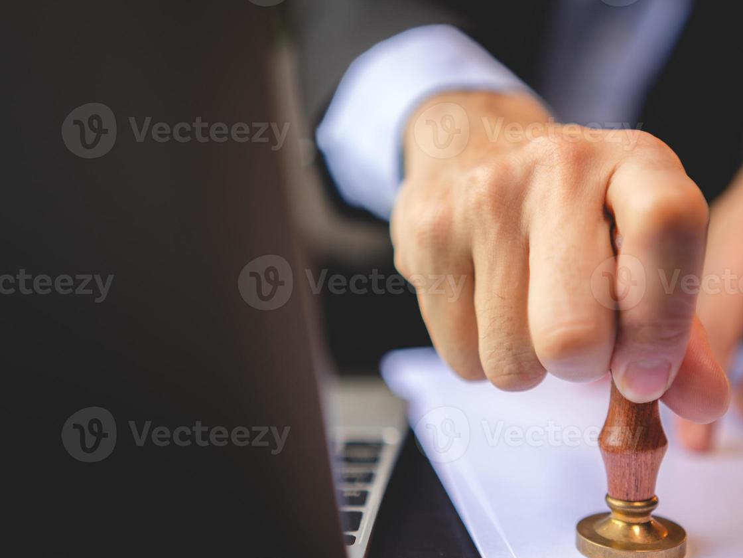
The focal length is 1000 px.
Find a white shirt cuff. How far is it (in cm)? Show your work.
Location: (393, 105)
Edge pixels: (333, 177), (465, 34)
Size in the image = sqrt((465 - 333)^2 + (177 - 34)^2) = 195 px
Physical size ≈ 8.3 cm
Distance from the camera = focal length * physical size / size in the image = 1000 * 8.3 / 195 = 42.6 cm
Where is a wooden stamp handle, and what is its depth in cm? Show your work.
Location: (632, 448)
Edge pixels: (615, 383), (634, 500)
Size in the image = sqrt((634 - 615)^2 + (500 - 383)^2) = 119 px
Physical size ≈ 2.8 cm
Distance from the camera = focal length * physical size / size in the image = 1000 * 2.8 / 119 = 23.5 cm
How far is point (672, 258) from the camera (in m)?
0.214
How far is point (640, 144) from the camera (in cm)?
23.4
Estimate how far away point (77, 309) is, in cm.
19.7
